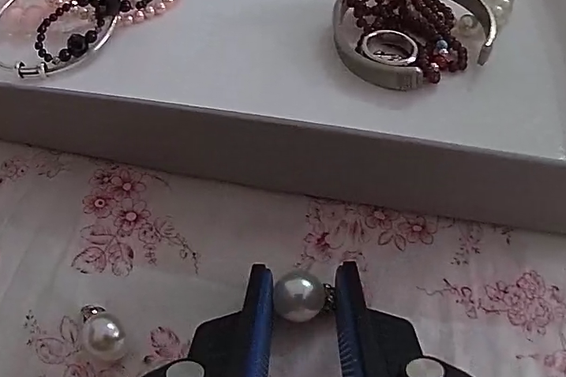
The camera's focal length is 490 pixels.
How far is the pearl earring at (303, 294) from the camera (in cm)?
12.2
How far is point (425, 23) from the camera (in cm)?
18.4
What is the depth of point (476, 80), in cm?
18.0
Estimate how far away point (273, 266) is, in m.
0.132
